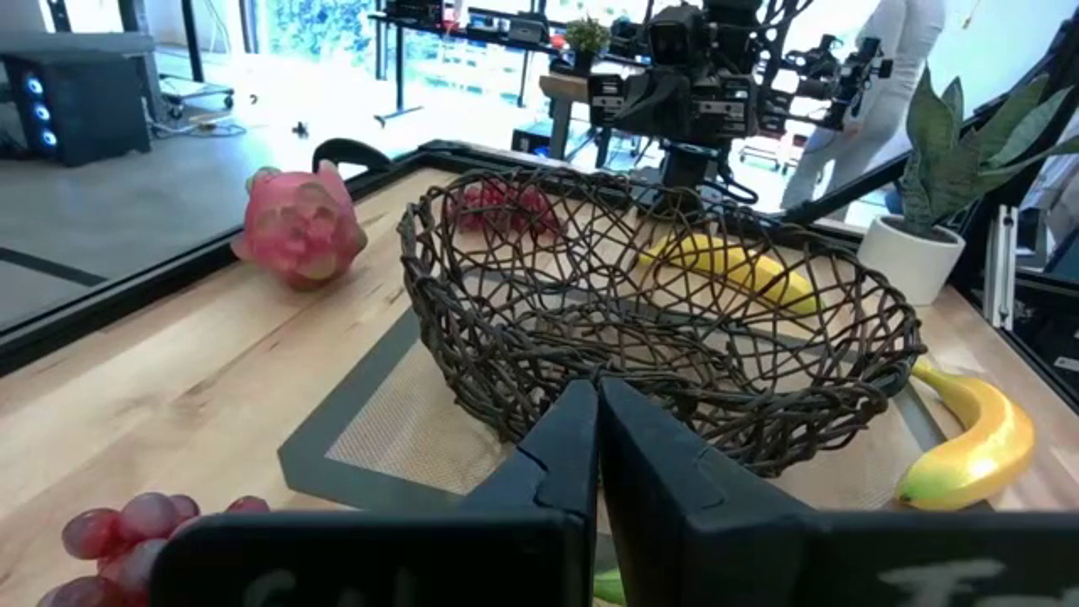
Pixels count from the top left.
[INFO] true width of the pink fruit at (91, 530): 2 cm
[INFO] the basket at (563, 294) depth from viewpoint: 50 cm
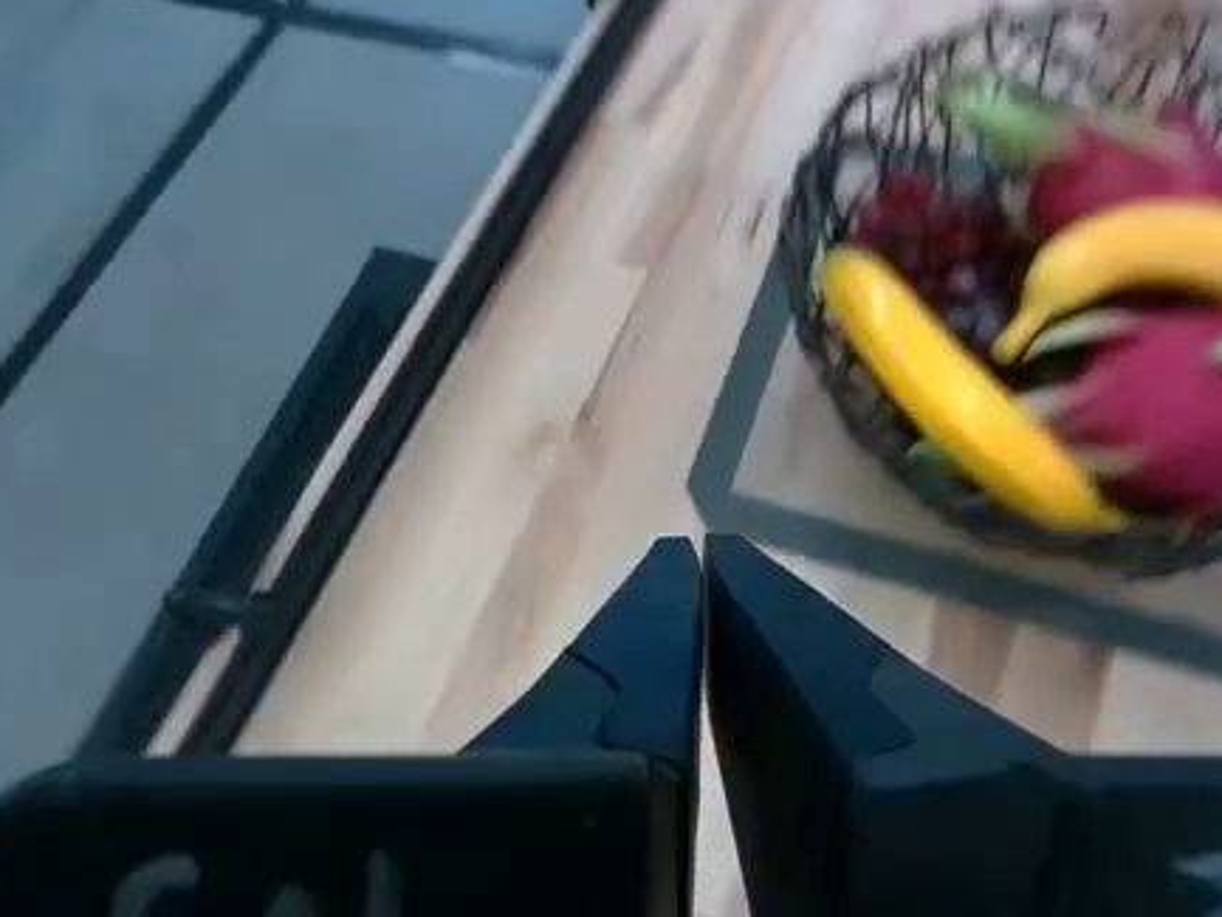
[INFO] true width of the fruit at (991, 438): 4 cm
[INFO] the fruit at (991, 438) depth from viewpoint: 40 cm
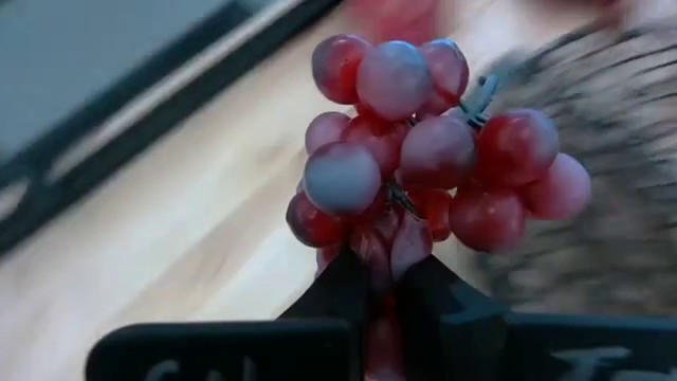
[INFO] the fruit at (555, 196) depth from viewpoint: 9 cm
